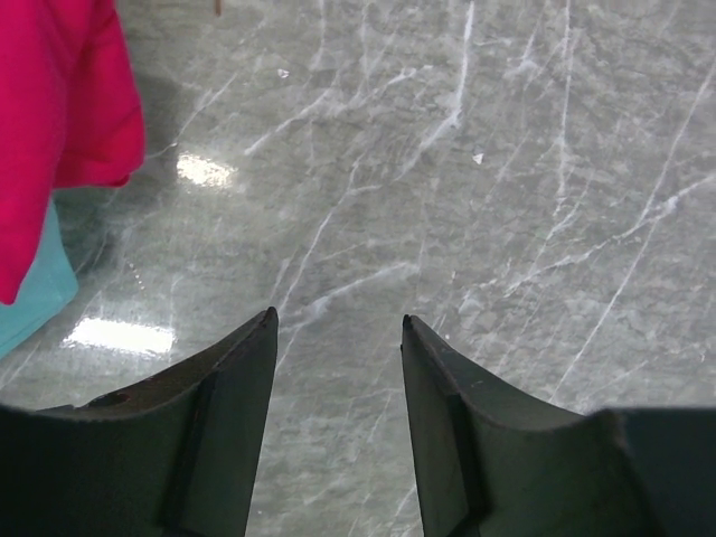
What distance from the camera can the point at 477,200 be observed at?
15.19 inches

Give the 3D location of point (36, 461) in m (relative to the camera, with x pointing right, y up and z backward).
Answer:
(-0.032, -0.019, -0.043)

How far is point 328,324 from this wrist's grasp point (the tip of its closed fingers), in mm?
214

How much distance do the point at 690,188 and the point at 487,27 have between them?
0.283 meters

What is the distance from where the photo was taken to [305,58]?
1.082 ft

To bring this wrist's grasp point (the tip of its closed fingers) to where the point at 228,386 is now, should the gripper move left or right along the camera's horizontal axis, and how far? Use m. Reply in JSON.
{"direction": "left", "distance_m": 0.022}

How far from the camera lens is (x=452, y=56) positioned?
36.3 centimetres

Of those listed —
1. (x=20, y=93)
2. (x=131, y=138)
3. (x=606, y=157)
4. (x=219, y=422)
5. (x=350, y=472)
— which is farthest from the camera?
(x=606, y=157)

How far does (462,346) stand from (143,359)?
26.6 centimetres

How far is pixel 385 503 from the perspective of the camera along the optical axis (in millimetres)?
397

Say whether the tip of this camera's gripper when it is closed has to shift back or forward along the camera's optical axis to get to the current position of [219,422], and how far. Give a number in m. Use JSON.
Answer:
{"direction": "back", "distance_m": 0.060}

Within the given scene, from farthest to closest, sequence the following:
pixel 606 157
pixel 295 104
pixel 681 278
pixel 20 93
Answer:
pixel 681 278
pixel 606 157
pixel 295 104
pixel 20 93

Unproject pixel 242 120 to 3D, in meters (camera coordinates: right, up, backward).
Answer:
(-0.084, 0.112, -0.322)

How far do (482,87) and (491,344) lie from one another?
22.9 cm

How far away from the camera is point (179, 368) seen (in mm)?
94

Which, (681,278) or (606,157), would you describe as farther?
(681,278)

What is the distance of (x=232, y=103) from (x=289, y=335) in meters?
0.181

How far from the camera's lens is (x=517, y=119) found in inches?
15.25

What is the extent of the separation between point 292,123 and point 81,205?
160 millimetres

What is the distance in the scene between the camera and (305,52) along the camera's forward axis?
1.079 feet

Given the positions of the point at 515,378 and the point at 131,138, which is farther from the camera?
the point at 515,378

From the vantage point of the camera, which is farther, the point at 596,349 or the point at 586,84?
the point at 596,349

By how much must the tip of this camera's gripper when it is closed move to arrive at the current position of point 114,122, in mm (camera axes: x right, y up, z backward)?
(-111, 89, -60)

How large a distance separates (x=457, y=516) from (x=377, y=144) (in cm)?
31.7

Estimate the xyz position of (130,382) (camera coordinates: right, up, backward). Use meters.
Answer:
(-0.168, -0.082, -0.322)

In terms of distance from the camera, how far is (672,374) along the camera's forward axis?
48.2 cm

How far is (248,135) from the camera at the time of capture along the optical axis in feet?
1.066
